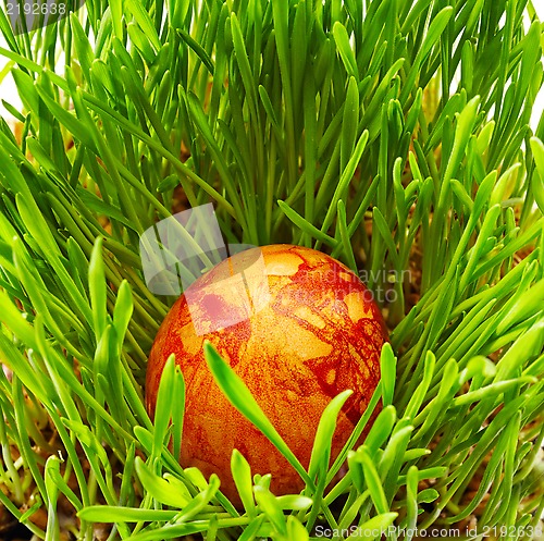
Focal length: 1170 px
* **the orange egg at pixel (272, 356) physical width:** 4.5 cm.
